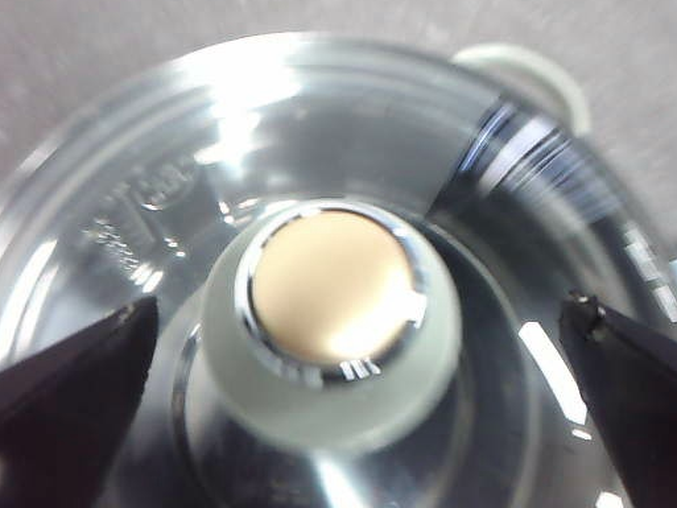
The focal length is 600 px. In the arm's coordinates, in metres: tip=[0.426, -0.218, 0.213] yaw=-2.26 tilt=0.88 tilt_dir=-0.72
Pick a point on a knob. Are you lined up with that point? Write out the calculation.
Knob: pixel (330, 330)
Spot straight below the gripper: (360, 329)
Offset right in the image: about -0.007 m
Offset up in the image: about -0.001 m
Image right, in the arm's axes = (cos(yaw), sin(yaw)) = (cos(-2.26), sin(-2.26)) = (-0.636, -0.772)
Image up, in the arm's axes = (-sin(yaw), cos(yaw)) = (0.772, -0.636)
Move = offset right * image right + offset up * image up = -0.007 * (-0.636, -0.772) + (-0.001) * (0.772, -0.636) = (0.004, 0.006) m
Target = tip + move = (0.426, -0.218) + (0.004, 0.006) = (0.430, -0.212) m
Distance to move = sqrt(0.004^2 + 0.006^2) = 0.007 m
Lined up (within 0.02 m)? 0.007 < 0.02, so yes
